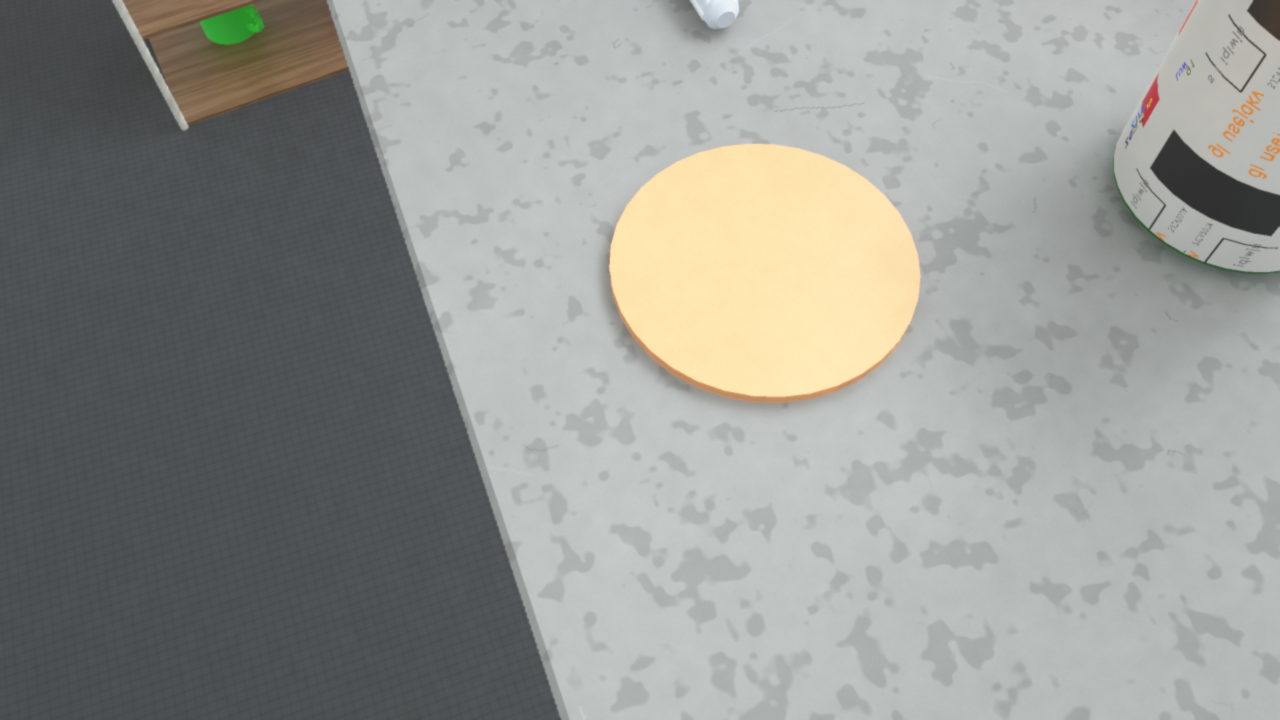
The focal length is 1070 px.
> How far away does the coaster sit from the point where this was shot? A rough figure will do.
34 cm
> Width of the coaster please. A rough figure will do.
10 cm
